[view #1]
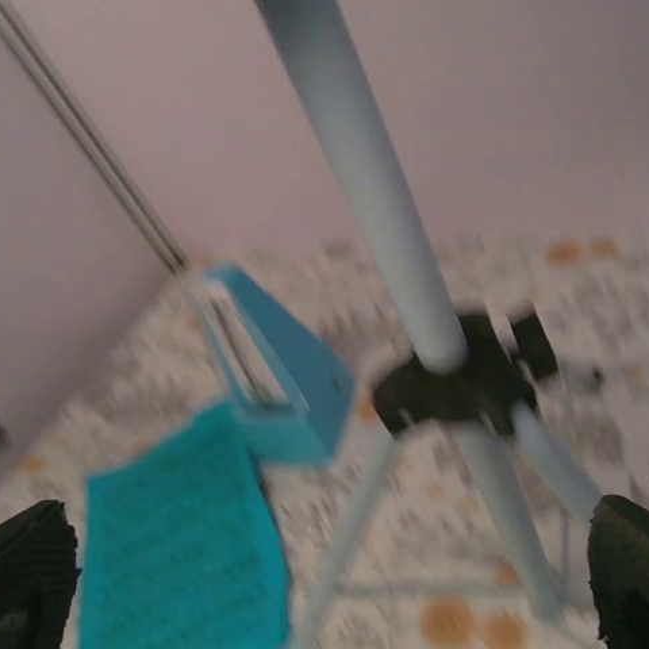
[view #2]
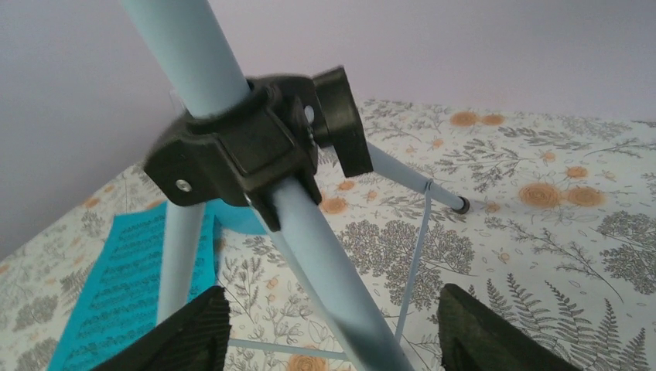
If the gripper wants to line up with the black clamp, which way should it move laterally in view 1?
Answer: Right
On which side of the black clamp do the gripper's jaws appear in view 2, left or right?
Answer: Right
